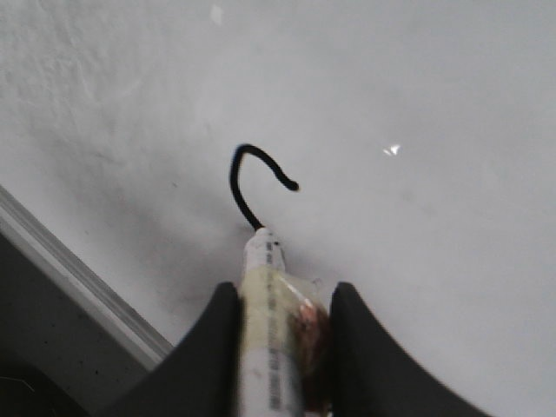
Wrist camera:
- Depth estimate for the white marker, please. (in inches)
= 3.7
- Find a hooked black stroke and give the pixel.
= column 234, row 177
- Looking at this photo, what's the depth of the scale (inches)?
= No scale in this image
- So how far away from us is the surface at column 18, row 88 in this picture (inches)?
= 8.2
- Tell me how far into the scene the surface at column 541, row 27 sits, measured from the camera. (in inches)
= 5.4
